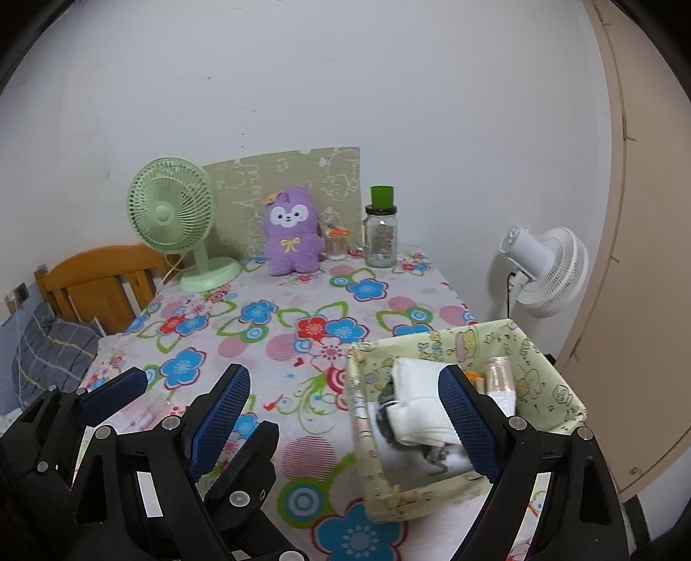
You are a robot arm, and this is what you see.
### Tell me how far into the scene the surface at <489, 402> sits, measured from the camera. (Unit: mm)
~81 millimeters.

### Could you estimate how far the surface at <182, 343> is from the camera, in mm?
~404 millimeters.

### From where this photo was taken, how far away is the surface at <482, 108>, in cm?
~53.9 centimeters.

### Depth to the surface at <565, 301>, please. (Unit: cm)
~51.4 centimeters.

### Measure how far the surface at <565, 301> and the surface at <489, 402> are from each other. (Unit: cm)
~68.2 centimeters.

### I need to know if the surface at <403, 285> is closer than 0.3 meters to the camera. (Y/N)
N.

